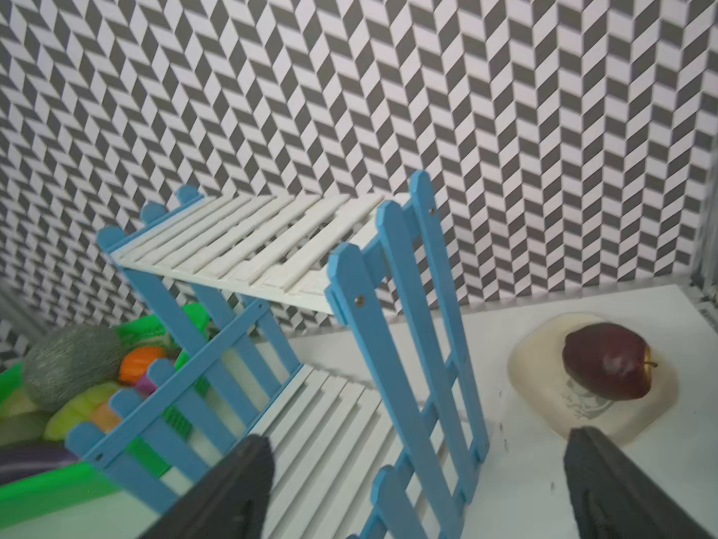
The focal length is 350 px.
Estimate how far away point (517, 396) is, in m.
0.401
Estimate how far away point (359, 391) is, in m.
0.444
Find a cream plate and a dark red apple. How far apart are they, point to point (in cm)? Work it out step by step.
Cream plate: pixel (544, 403), depth ~ 37.9 cm
Dark red apple: pixel (605, 361), depth ~ 34.6 cm
Difference across the image ~ 7.1 cm
Depth difference = 37.9 - 34.6 = 3.3 cm
Straight-line distance = sqrt(difference across the image**2 + depth difference**2) = sqrt(7.1**2 + 3.3**2) = 7.8 cm
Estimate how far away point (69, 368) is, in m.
0.464
